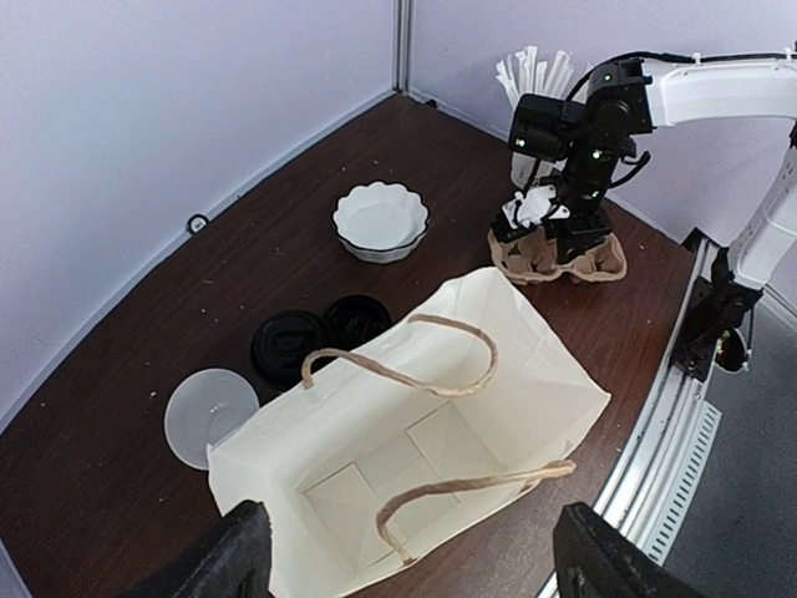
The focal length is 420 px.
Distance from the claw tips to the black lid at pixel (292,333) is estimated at 13 in.
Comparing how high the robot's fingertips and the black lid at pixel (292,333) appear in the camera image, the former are lower.
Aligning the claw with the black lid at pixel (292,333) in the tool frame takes 5 in left and 4 in down.
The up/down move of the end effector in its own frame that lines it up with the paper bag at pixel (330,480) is 11 in down.
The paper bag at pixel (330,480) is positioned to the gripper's left.
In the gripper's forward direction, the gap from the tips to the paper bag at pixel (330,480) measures 10 in.
